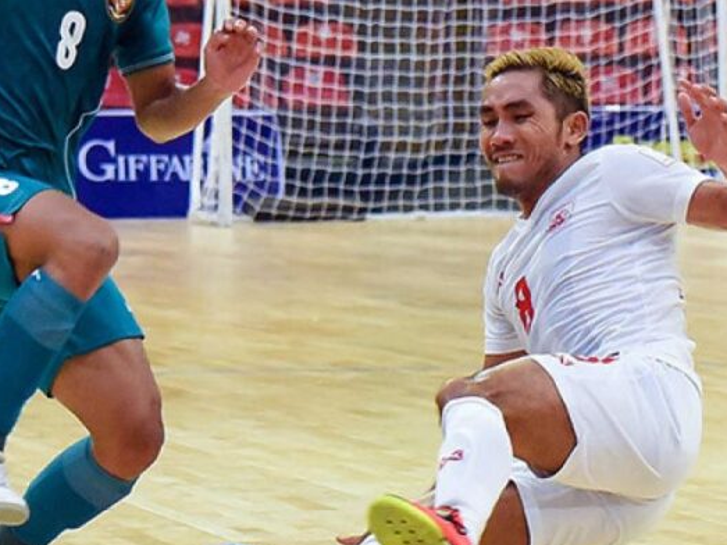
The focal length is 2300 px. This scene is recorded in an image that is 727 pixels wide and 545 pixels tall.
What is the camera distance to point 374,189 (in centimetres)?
1860

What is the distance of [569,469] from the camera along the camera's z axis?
14.5 ft

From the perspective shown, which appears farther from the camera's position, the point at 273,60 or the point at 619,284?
the point at 273,60

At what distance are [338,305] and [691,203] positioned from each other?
23.9 feet

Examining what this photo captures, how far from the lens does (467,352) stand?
987 centimetres

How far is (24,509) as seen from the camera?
430 cm

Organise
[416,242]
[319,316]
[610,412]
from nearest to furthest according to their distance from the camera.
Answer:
[610,412], [319,316], [416,242]

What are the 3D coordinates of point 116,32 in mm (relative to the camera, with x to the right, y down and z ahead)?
(-528, -512, 4879)

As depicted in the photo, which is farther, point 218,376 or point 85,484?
point 218,376

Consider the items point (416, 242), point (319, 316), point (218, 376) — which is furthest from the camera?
point (416, 242)

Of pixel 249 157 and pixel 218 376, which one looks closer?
pixel 218 376

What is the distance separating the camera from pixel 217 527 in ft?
19.3

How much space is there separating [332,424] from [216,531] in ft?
6.59

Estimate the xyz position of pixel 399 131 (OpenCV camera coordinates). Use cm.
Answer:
(30, -116, 1893)

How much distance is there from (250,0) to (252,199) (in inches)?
62.0

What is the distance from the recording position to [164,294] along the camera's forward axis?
12333 millimetres

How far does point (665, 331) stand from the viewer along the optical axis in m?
4.68

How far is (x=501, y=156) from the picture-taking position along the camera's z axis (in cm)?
473

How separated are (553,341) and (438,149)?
548 inches

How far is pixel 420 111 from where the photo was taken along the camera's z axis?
18945mm

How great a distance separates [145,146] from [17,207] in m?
13.9

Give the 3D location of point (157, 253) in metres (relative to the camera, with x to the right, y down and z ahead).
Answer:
(-1.34, -0.12, 14.88)

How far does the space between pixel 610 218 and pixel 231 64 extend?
893 mm
